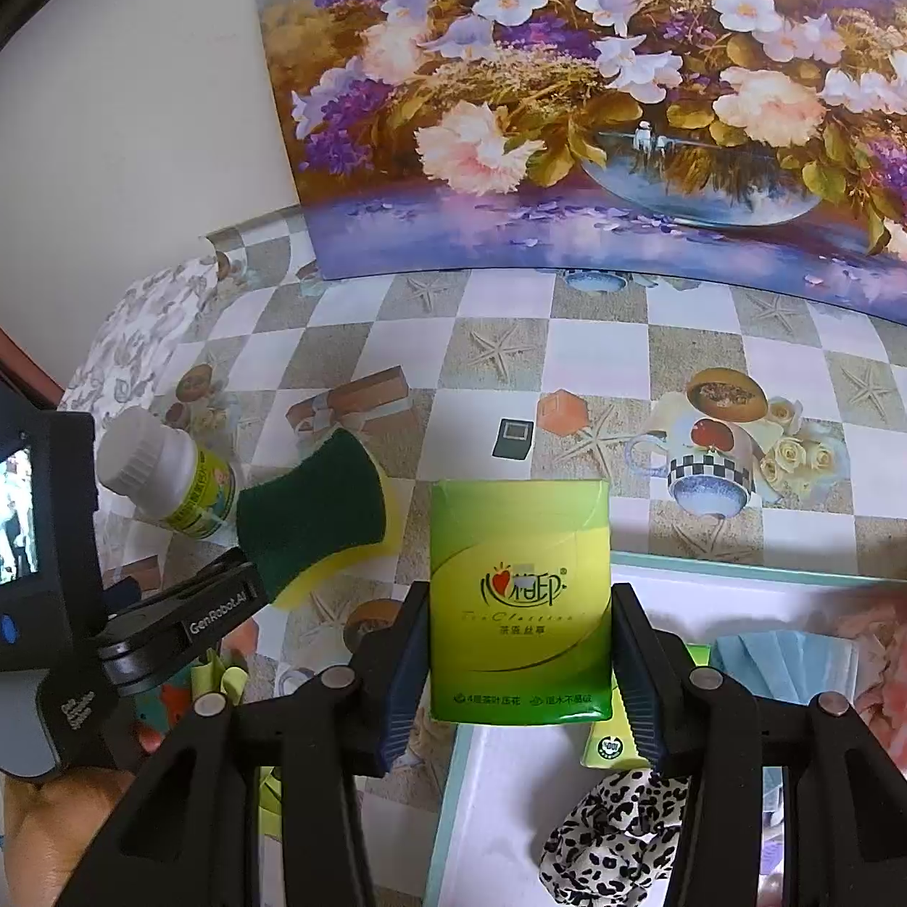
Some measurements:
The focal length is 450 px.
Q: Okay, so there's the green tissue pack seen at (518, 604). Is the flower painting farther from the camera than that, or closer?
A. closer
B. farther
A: B
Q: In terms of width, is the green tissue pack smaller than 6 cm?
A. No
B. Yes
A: B
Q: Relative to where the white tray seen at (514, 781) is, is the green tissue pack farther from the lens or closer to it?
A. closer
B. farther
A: A
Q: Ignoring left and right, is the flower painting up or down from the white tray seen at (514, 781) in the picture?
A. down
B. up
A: B
